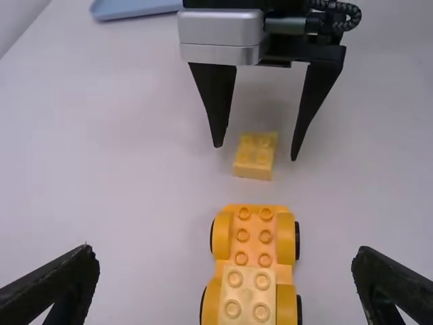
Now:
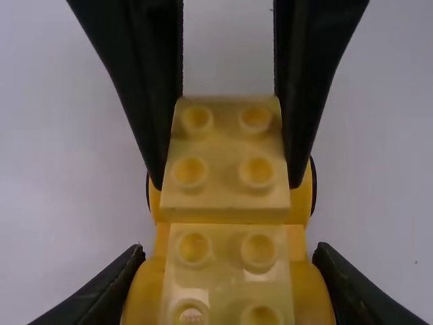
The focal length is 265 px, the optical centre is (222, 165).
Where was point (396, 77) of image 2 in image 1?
[401, 163]
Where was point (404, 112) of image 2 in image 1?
[401, 192]
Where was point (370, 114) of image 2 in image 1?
[375, 192]
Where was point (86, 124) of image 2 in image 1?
[190, 183]
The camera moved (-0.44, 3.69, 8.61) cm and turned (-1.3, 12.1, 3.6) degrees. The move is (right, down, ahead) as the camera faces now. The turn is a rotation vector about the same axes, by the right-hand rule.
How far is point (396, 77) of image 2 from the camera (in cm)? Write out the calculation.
In image 1: (401, 163)
Lens distortion: small
Corrected for the turn = (401, 163) rotated by (1.3, -12.1, -3.6) degrees = (328, 149)
Shift in y = 149 - 77 = 72 px
Pixels from centre = 149 - 165 = -16 px
Depth = (focal length · move down - pixels from centre · move ahead) / shift = (265 · 3.69 - (-16) · 8.61) / 72 = (977.85 - (-137.76)) / 72 = 1115.61 / 72 = 15.5 cm
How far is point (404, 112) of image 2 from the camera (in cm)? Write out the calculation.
In image 1: (401, 192)
Lens distortion: small
Corrected for the turn = (401, 192) rotated by (1.3, -12.1, -3.6) degrees = (330, 175)
Shift in x = 330 - 404 = -74 px
Pixels from centre = 330 - 222 = 108 px
Depth = (focal length · move right - pixels from centre · move ahead) / shift = (265 · (-0.44) - 108 · 8.61) / (-74) = (-116.6 - 929.88) / (-74) = -1046.48 / (-74) = 14.1 cm
